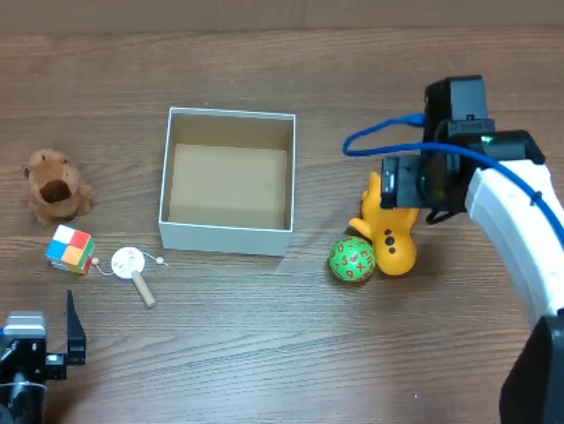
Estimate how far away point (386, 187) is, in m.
0.80
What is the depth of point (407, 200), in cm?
77.8
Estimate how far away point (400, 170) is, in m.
0.78
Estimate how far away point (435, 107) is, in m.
0.68
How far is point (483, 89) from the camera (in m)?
0.65
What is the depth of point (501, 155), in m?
0.58
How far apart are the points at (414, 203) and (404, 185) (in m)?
0.03
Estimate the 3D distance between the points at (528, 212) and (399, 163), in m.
0.27
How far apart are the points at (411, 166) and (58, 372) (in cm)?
49.0
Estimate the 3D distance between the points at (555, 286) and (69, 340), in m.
0.49
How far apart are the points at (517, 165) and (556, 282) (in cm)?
14.1
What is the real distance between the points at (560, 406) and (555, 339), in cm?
5.5
